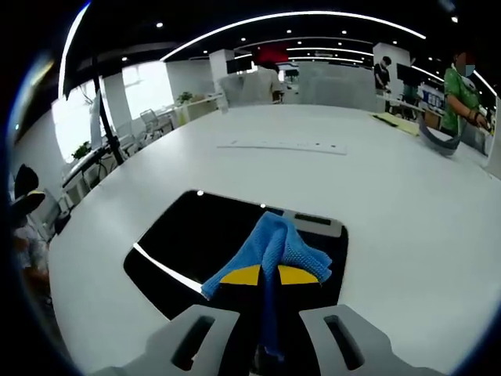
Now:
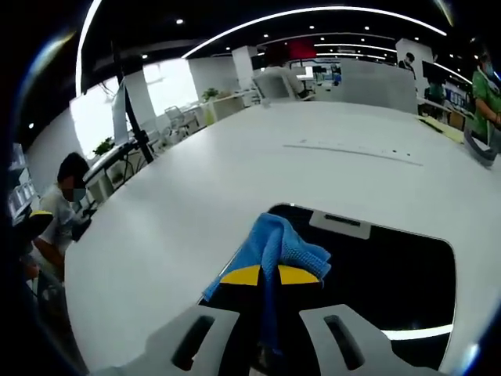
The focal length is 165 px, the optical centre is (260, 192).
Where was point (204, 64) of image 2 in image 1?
[181, 67]
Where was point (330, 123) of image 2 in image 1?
[270, 124]
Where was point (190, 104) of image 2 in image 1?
[165, 108]
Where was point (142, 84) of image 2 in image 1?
[120, 86]
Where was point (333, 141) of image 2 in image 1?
[261, 140]
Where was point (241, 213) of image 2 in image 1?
[167, 198]
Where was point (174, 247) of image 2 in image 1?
[124, 224]
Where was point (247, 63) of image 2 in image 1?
[223, 66]
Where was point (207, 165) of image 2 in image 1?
[158, 166]
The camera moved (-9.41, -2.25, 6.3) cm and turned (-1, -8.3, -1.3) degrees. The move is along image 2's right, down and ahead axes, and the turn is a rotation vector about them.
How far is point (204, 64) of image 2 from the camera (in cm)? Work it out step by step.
Same point in image 1: (181, 67)
Lens distortion: too large to triangulate
Estimated depth ~ 410.3 cm
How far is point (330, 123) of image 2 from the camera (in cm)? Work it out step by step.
Same point in image 1: (270, 124)
Lens distortion: too large to triangulate
Estimated depth ~ 41.4 cm
